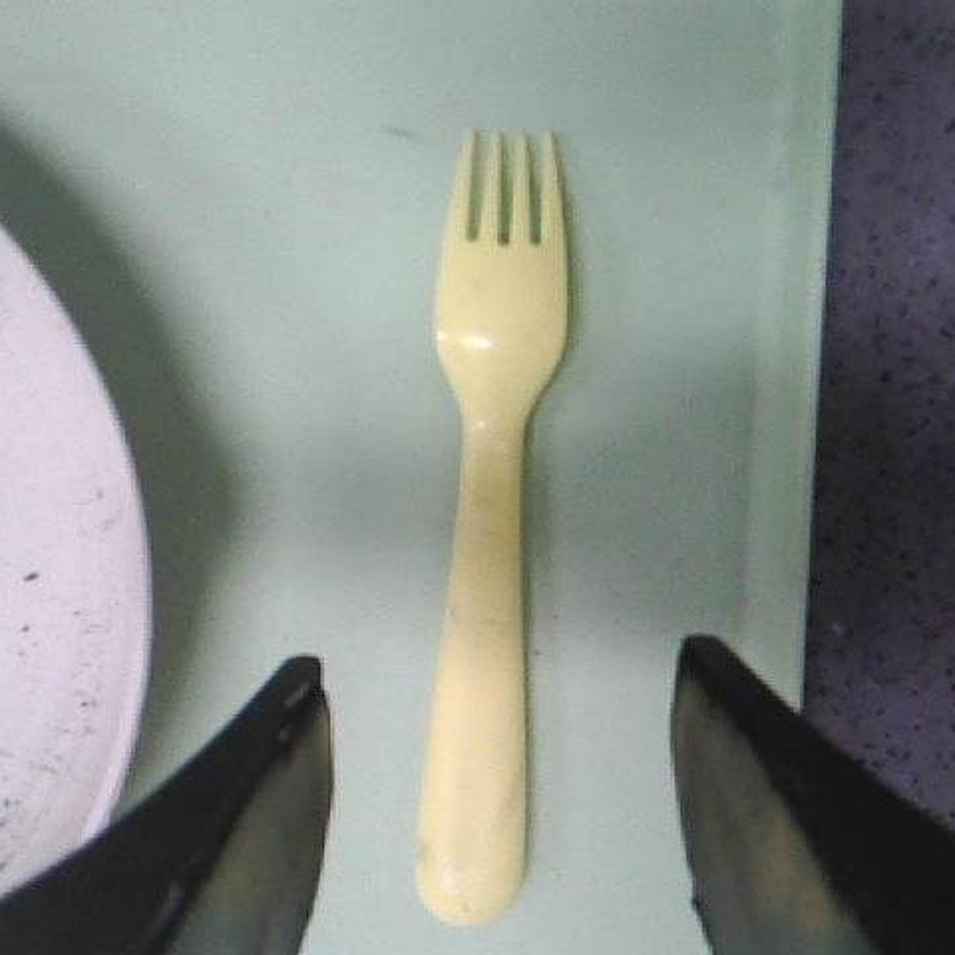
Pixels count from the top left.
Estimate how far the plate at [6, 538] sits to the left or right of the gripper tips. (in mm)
left by 100 millimetres
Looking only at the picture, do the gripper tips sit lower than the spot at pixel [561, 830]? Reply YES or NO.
NO
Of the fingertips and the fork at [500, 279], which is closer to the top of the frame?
the fork at [500, 279]
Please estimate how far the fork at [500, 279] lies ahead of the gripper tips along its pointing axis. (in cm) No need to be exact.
approximately 9 centimetres
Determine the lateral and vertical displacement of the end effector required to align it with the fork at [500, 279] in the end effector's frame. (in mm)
left by 3 millimetres, up by 36 millimetres
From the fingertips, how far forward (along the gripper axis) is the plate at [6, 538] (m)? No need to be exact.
approximately 0.08 metres
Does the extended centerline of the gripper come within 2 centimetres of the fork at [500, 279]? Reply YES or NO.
NO
